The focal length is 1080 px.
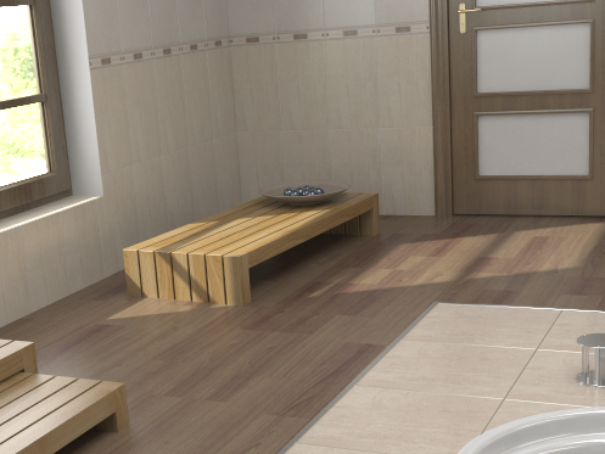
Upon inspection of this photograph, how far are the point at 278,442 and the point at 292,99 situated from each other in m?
3.52

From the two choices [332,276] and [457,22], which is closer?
[332,276]

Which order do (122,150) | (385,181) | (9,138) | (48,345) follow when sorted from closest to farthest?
(48,345) → (9,138) → (122,150) → (385,181)

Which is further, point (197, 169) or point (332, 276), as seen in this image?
point (197, 169)

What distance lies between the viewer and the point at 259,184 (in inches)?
260

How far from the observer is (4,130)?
483cm

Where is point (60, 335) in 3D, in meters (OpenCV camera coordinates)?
(-0.99, 0.44, 4.35)

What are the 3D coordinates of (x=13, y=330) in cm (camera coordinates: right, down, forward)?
(-122, 44, 446)

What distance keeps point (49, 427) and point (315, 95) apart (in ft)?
12.1

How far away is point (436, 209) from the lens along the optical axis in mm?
6193

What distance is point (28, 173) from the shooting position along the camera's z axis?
16.4ft

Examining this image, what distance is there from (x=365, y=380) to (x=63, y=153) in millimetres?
2258

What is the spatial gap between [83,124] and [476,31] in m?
2.18

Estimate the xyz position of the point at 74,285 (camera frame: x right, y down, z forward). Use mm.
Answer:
(-1076, 274, 5031)

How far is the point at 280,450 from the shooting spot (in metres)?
3.09

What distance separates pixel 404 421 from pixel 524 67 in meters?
3.10

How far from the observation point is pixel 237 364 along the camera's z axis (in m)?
3.87

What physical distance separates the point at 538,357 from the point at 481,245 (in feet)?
5.61

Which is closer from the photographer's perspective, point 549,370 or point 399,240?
point 549,370

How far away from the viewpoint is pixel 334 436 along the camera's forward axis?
3.19 m

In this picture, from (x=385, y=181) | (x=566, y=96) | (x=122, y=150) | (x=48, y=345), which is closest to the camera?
(x=48, y=345)

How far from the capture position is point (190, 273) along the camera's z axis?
4.72m

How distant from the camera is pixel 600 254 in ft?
16.8
